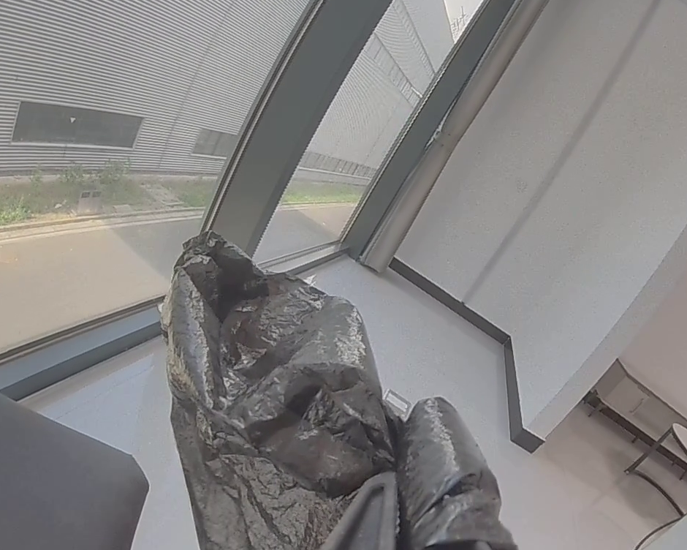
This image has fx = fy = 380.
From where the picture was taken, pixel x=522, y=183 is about 2.2 m away.
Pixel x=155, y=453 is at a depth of 0.8 m.
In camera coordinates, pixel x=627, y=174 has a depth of 1.8 m.
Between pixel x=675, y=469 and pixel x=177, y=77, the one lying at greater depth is pixel x=675, y=469.
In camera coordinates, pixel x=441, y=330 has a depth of 2.3 m.
